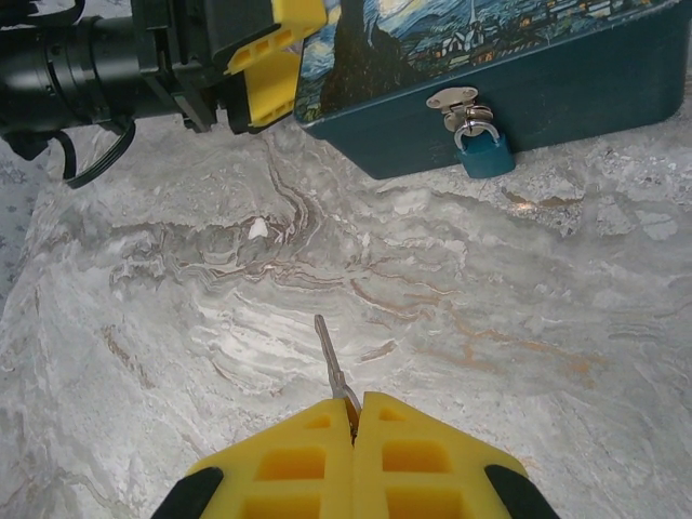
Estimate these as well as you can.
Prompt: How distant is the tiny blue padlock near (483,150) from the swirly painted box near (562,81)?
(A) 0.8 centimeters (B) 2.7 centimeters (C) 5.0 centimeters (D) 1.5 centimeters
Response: C

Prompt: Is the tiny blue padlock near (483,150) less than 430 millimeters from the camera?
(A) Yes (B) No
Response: A

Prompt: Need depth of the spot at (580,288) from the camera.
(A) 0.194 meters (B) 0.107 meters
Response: A

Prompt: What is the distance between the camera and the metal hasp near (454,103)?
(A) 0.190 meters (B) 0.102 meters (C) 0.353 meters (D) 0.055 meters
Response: A

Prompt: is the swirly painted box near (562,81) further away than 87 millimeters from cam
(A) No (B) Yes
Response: B

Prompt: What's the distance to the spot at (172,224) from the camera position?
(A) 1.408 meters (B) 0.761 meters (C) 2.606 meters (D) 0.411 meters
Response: D

